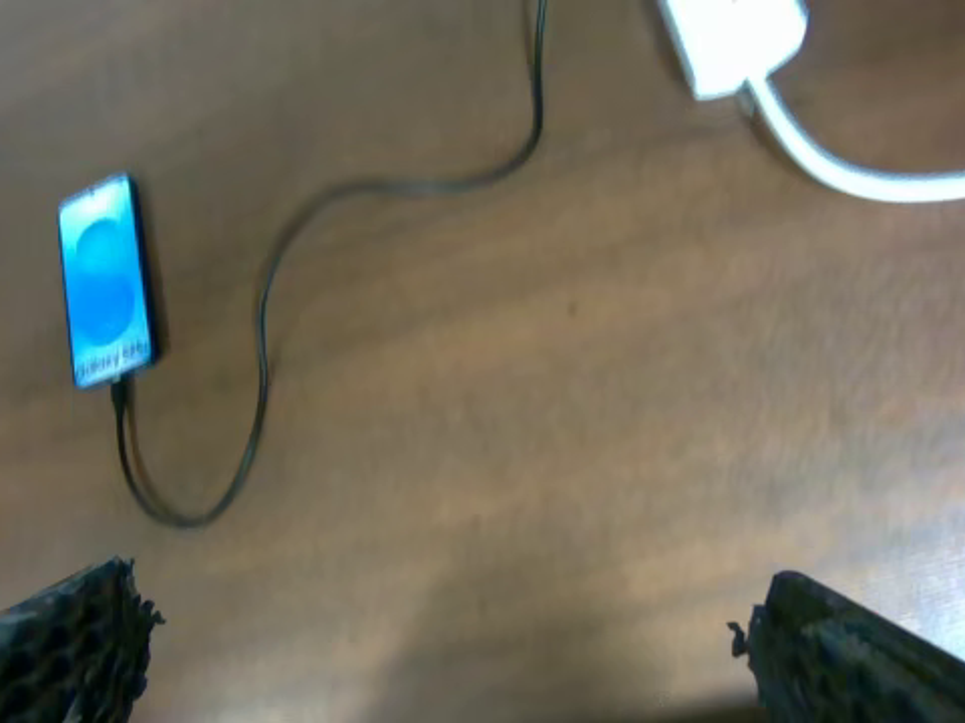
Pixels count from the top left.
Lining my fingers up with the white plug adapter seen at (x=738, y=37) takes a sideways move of 16 centimetres to the right.
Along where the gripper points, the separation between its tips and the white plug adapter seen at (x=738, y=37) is 35 centimetres.
